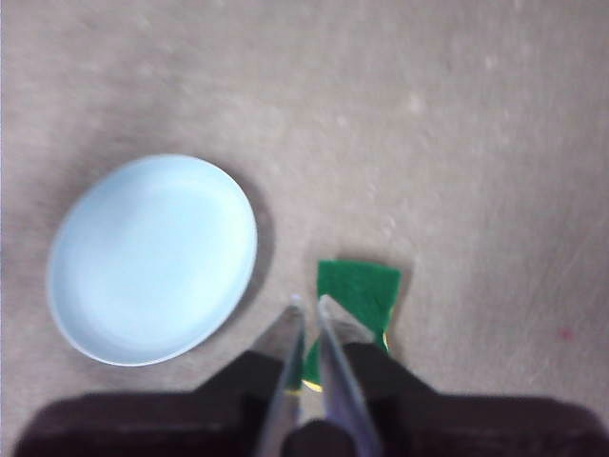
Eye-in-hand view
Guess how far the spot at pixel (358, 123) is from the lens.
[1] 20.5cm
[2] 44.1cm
2
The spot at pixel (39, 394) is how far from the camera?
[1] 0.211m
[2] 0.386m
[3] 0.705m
2
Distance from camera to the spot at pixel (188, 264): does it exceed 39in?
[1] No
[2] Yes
1
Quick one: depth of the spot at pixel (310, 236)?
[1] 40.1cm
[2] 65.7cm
1
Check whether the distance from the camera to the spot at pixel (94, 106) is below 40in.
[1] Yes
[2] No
1
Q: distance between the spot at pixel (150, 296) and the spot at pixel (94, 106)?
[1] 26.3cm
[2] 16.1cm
1
